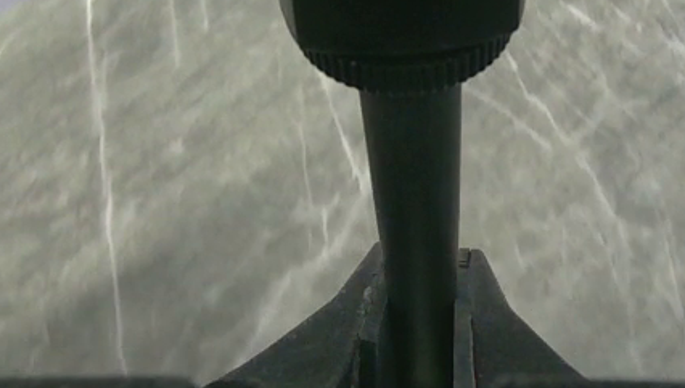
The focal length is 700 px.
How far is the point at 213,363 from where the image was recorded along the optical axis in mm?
311

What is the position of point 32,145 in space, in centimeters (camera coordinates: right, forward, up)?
(-15.0, 37.3, 2.4)

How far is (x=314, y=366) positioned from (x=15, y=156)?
1.073 ft

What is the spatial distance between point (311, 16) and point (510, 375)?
47 millimetres

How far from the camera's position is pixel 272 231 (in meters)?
0.33

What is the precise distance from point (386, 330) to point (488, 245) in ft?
0.70

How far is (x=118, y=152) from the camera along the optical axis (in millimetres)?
363

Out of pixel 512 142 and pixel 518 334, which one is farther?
pixel 512 142

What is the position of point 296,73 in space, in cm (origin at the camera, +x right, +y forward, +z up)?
(-2.2, 36.6, 6.2)

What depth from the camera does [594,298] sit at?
293mm

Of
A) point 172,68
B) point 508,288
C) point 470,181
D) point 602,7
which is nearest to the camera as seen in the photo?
point 508,288

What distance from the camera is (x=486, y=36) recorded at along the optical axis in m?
0.06

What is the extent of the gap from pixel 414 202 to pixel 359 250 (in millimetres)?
237

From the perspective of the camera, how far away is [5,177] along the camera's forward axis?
367mm

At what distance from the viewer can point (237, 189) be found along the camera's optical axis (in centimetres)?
34.4

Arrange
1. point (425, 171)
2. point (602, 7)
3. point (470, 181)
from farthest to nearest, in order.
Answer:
point (602, 7) → point (470, 181) → point (425, 171)

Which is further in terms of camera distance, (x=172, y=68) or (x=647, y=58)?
(x=172, y=68)

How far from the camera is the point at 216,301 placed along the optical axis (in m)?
0.32

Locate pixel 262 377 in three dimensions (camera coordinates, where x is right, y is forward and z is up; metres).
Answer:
(-0.009, 0.083, -0.021)

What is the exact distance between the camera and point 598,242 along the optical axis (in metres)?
0.30

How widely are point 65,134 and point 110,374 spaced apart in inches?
4.95

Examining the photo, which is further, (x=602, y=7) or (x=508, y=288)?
(x=602, y=7)

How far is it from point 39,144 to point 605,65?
28.6 centimetres
